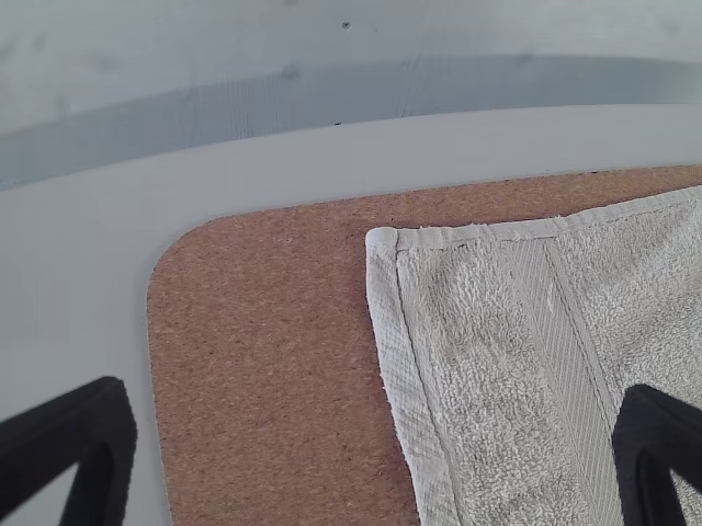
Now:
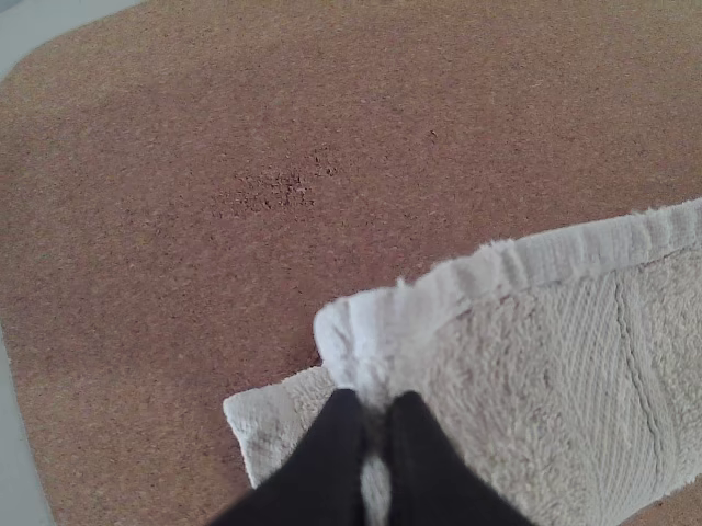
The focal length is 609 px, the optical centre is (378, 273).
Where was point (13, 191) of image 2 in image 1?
[194, 394]
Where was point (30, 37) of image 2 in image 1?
[201, 206]
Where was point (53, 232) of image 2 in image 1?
[250, 454]
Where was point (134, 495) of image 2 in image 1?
out of view
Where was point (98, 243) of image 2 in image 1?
[308, 477]
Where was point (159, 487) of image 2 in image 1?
out of view
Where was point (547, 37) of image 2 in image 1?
out of view
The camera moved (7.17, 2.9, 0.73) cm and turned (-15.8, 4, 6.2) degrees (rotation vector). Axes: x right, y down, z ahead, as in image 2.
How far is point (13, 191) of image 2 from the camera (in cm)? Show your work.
Match in image 1: (194, 394)
Lens distortion: too large to triangulate
Depth: about 21.0 cm
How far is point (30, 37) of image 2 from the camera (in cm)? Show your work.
Match in image 1: (201, 206)
Lens distortion: too large to triangulate
Depth: about 23.2 cm
